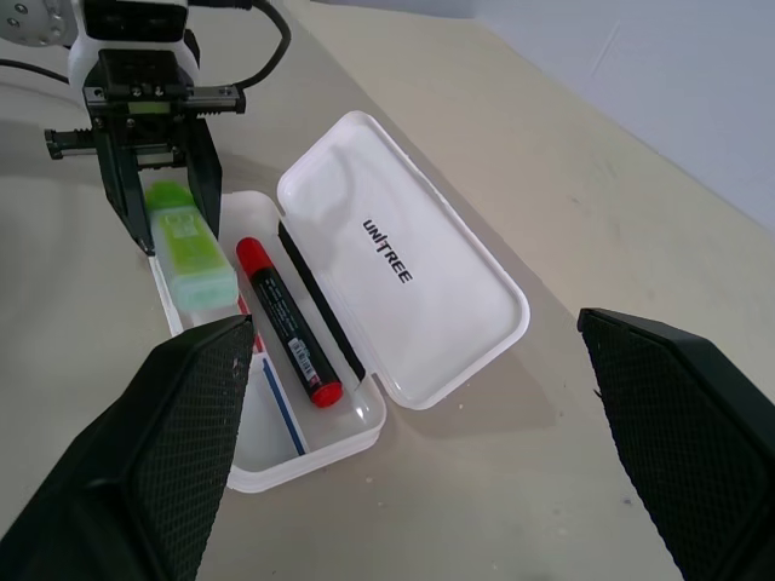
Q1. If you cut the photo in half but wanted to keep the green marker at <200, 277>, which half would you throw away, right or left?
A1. right

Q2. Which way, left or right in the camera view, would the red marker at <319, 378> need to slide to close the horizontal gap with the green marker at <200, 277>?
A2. left

